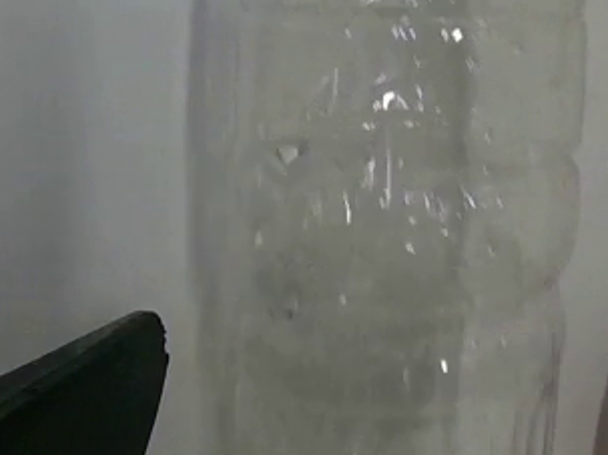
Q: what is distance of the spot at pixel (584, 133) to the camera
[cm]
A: 20.3
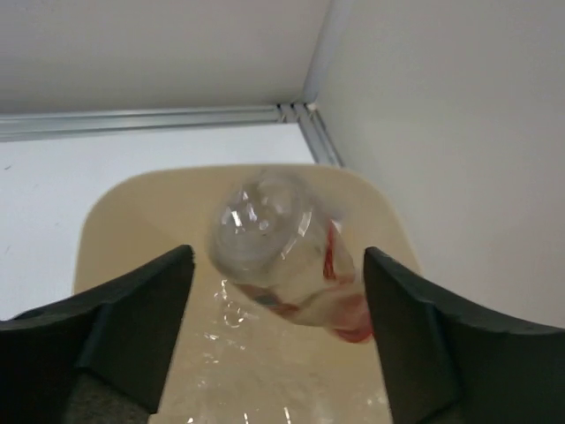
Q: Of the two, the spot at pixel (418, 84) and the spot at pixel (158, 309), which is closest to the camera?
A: spot at pixel (158, 309)
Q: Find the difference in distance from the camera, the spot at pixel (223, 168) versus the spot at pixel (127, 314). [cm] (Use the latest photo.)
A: 13.3
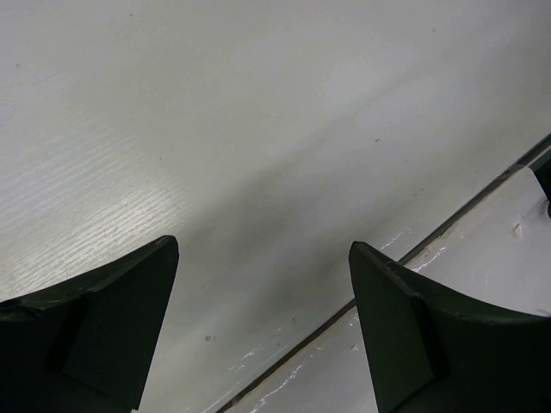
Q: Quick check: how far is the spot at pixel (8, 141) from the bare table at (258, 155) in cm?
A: 15.9
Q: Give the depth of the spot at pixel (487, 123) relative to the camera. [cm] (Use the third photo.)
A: 29.3
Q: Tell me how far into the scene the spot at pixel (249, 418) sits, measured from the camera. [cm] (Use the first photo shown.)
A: 19.0
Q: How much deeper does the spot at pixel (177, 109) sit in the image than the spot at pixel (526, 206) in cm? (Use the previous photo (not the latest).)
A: 28.3
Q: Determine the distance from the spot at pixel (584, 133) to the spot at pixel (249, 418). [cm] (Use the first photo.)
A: 11.3
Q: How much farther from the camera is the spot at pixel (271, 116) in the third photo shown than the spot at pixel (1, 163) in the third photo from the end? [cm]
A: 9.0
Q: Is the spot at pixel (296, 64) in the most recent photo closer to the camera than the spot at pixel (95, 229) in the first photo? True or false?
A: false
